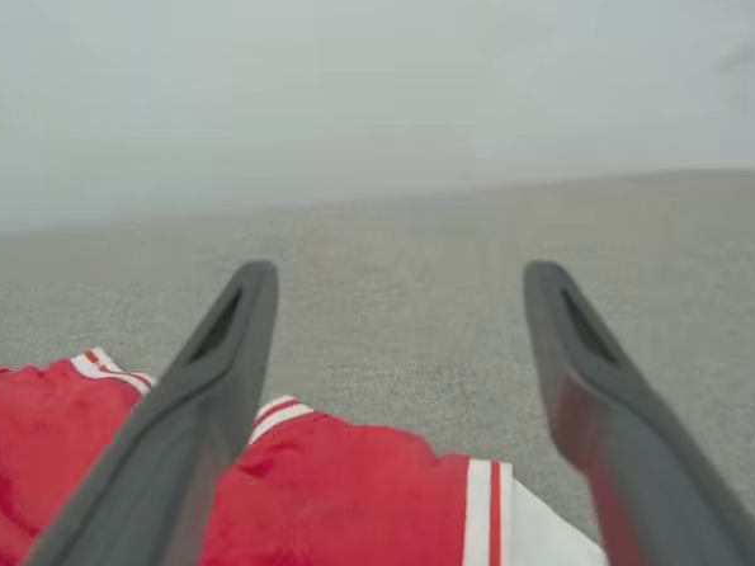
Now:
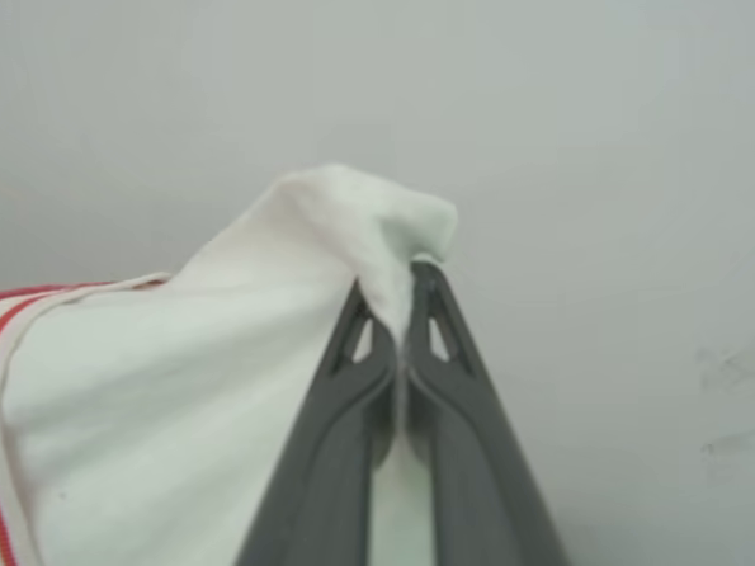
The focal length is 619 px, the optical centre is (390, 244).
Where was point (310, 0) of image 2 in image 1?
out of view
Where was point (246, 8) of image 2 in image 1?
out of view
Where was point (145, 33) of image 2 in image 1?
out of view
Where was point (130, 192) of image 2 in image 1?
out of view
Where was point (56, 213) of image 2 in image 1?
out of view
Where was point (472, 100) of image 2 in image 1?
out of view
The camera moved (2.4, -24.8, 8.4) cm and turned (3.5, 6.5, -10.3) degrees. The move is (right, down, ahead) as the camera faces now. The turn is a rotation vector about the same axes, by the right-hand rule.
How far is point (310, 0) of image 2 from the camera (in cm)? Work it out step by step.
Match in image 1: out of view, so can't triangulate
Estimated depth ≈ 37.1 cm
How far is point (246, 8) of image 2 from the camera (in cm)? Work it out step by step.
Match in image 1: out of view, so can't triangulate
Estimated depth ≈ 37.3 cm
